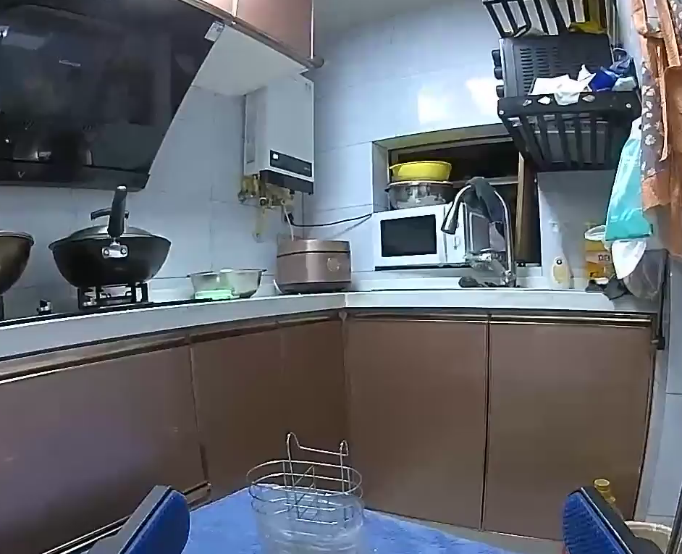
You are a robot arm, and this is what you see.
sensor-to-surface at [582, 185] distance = 147 centimeters
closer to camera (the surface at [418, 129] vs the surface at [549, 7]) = The surface at [549, 7]
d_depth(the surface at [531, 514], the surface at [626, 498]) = 14 centimeters
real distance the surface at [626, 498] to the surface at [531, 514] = 29 centimeters
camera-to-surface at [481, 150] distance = 190 centimeters
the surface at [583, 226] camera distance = 146 centimeters
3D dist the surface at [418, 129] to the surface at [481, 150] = 30 centimeters
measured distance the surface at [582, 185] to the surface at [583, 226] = 16 centimeters
